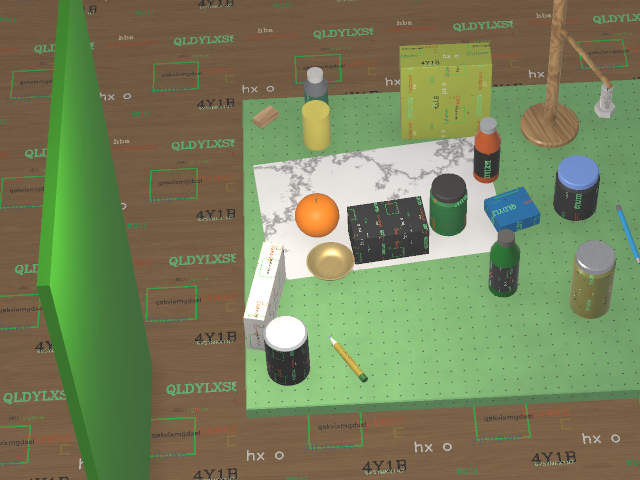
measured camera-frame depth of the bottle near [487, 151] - 11 feet
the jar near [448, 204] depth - 11 feet
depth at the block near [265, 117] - 11 feet
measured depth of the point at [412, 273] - 11 feet
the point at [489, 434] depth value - 13 feet
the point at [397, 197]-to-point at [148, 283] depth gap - 3 feet
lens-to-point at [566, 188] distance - 11 feet
